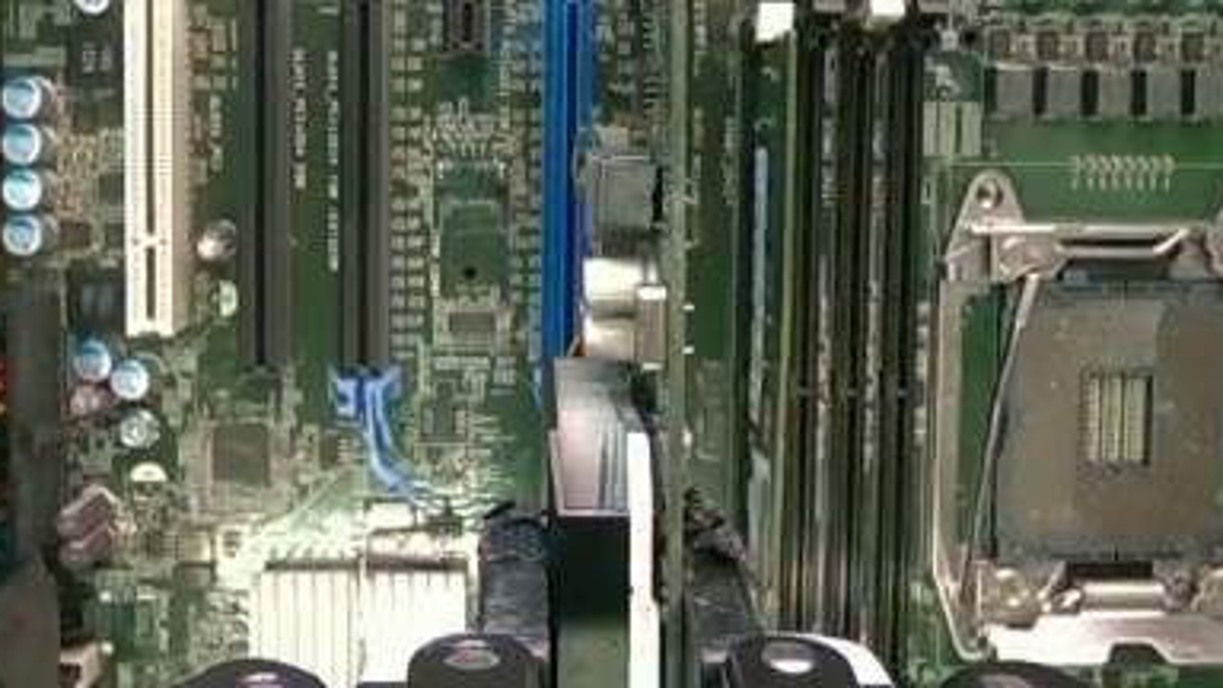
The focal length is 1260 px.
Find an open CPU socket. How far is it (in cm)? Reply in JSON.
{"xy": [1116, 425], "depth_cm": 26.1}
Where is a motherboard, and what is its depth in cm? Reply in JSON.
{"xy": [447, 218], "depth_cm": 25.7}
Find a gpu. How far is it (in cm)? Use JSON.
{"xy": [600, 568], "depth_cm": 13.0}
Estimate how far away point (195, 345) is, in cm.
25.7
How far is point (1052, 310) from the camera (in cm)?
25.9
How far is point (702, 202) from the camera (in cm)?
25.7
